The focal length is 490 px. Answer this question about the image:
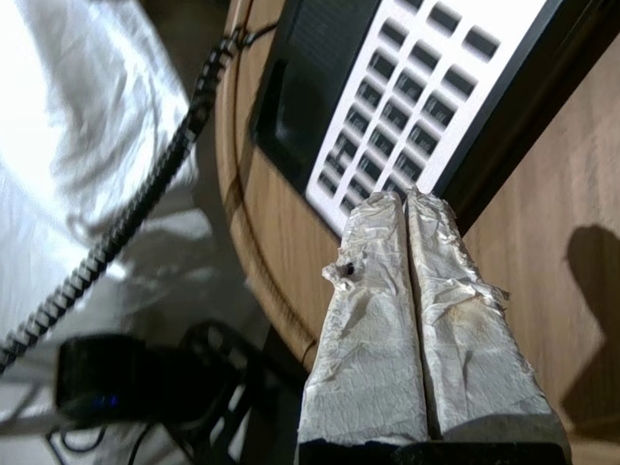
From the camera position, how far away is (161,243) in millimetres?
599

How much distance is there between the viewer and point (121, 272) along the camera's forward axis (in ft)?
1.980

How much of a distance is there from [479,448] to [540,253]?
192mm

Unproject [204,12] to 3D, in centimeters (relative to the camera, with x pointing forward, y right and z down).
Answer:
(54.8, -11.3, -23.9)

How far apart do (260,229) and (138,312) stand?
1.062 feet

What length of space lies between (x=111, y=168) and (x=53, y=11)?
0.516 ft

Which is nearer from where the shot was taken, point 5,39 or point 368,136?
point 368,136

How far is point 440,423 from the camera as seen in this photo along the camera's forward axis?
70 millimetres

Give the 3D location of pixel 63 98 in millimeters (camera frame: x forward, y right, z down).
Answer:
(513, -243, -133)

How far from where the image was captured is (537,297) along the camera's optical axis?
234 mm

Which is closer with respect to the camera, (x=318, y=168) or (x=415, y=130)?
(x=415, y=130)

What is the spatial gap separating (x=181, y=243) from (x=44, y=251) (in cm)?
25.5

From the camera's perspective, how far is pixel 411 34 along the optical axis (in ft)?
0.702

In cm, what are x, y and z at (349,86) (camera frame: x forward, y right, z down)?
(24.7, 2.0, -7.3)

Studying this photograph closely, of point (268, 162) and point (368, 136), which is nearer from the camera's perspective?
point (368, 136)

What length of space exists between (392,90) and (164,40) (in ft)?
1.162

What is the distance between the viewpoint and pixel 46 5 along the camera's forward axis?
1.588 ft

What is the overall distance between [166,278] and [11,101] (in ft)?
0.818

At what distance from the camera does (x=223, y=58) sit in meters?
0.395

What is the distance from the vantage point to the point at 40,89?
0.500m

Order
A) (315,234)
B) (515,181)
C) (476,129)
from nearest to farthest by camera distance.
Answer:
(476,129), (515,181), (315,234)

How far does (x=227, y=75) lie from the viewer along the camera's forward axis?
0.407 metres

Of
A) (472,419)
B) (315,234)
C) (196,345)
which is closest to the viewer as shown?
(472,419)
